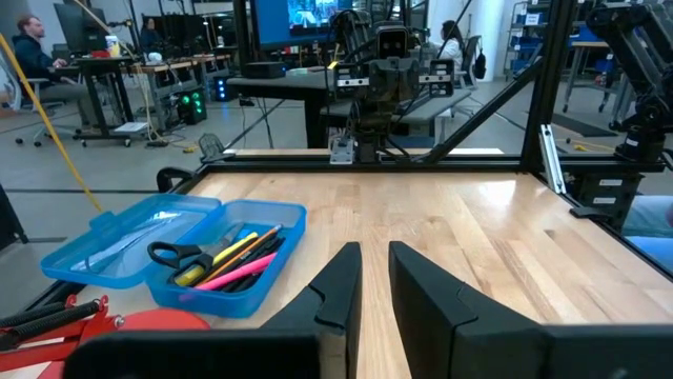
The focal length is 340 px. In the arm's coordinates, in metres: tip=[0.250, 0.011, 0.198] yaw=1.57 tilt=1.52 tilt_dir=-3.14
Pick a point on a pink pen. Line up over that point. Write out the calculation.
Pink pen: pixel (229, 278)
Where the gripper would land: below the picture
Error right in the picture: about -0.152 m
Error up in the picture: about 0.258 m
Picture right, in the arm's axes = (cos(yaw), sin(yaw)) = (cos(1.57), sin(1.57)) = (0.001, 1.000)
Picture up, in the arm's axes = (-sin(yaw), cos(yaw)) = (-1.000, 0.001)
Move = error right * picture right + error up * picture up = -0.152 * (0.001, 1.000) + 0.258 * (-1.000, 0.001) = (-0.258, -0.152) m
Goal = tip + move = (0.250, 0.011) + (-0.258, -0.152) = (-0.008, -0.141) m
Distance to move = sqrt((-0.258)^2 + (-0.152)^2) = 0.299 m
Lined up before the move (within 0.02 m)? 0.299 >= 0.02, so no
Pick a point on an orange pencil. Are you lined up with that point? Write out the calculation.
Orange pencil: pixel (271, 232)
Where the gripper would land: below the picture
Error right in the picture: about -0.114 m
Error up in the picture: about 0.346 m
Picture right, in the arm's axes = (cos(yaw), sin(yaw)) = (cos(1.57), sin(1.57)) = (0.001, 1.000)
Picture up, in the arm's axes = (-sin(yaw), cos(yaw)) = (-1.000, 0.001)
Move = error right * picture right + error up * picture up = -0.114 * (0.001, 1.000) + 0.346 * (-1.000, 0.001) = (-0.346, -0.114) m
Goal = tip + move = (0.250, 0.011) + (-0.346, -0.114) = (-0.096, -0.103) m
Distance to move = sqrt((-0.346)^2 + (-0.114)^2) = 0.364 m
Lined up (within 0.02 m)? 0.364 >= 0.02, so no
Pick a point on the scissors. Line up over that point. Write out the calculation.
Scissors: pixel (213, 254)
Where the gripper would land: below the picture
Error right in the picture: about -0.191 m
Error up in the picture: about 0.312 m
Picture right, in the arm's axes = (cos(yaw), sin(yaw)) = (cos(1.57), sin(1.57)) = (0.001, 1.000)
Picture up, in the arm's axes = (-sin(yaw), cos(yaw)) = (-1.000, 0.001)
Move = error right * picture right + error up * picture up = -0.191 * (0.001, 1.000) + 0.312 * (-1.000, 0.001) = (-0.312, -0.191) m
Goal = tip + move = (0.250, 0.011) + (-0.312, -0.191) = (-0.062, -0.180) m
Distance to move = sqrt((-0.312)^2 + (-0.191)^2) = 0.366 m
Lined up before the move (within 0.02 m)? 0.366 >= 0.02, so no
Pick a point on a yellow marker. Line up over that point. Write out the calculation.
Yellow marker: pixel (190, 274)
Where the gripper would land: below the picture
Error right in the picture: about -0.199 m
Error up in the picture: about 0.255 m
Picture right, in the arm's axes = (cos(yaw), sin(yaw)) = (cos(1.57), sin(1.57)) = (0.001, 1.000)
Picture up, in the arm's axes = (-sin(yaw), cos(yaw)) = (-1.000, 0.001)
Move = error right * picture right + error up * picture up = -0.199 * (0.001, 1.000) + 0.255 * (-1.000, 0.001) = (-0.255, -0.199) m
Goal = tip + move = (0.250, 0.011) + (-0.255, -0.199) = (-0.005, -0.188) m
Distance to move = sqrt((-0.255)^2 + (-0.199)^2) = 0.323 m
Lined up before the move (within 0.02 m)? 0.323 >= 0.02, so no
